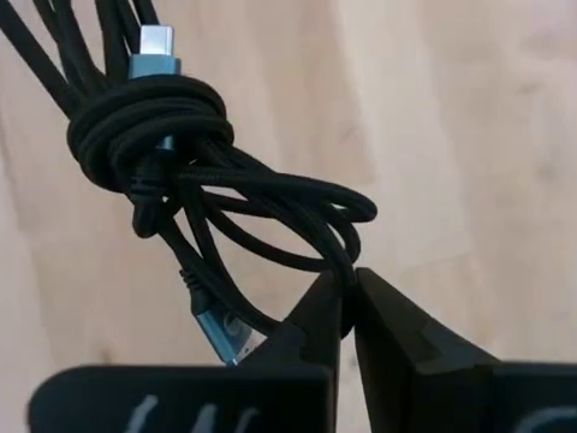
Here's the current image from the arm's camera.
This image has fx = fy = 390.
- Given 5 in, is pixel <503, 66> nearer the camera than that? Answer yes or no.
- no
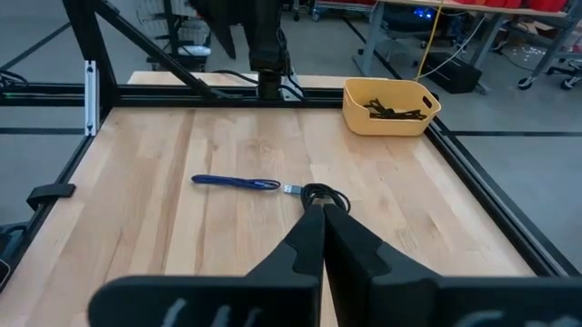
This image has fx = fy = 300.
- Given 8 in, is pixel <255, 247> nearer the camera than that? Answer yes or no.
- no
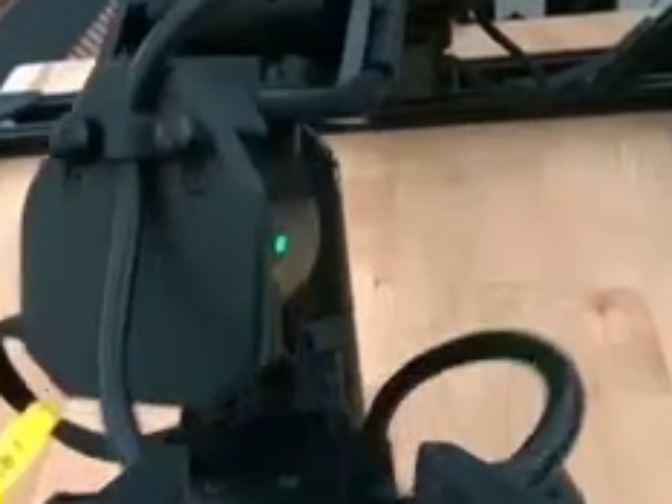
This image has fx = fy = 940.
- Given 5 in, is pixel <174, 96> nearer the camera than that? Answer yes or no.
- no
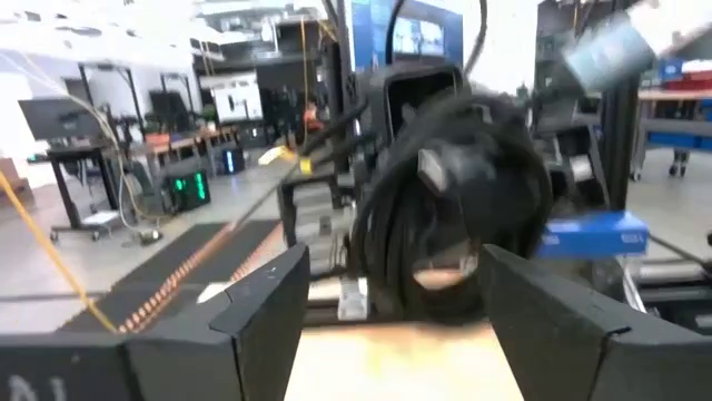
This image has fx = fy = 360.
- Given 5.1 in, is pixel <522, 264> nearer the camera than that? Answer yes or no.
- yes
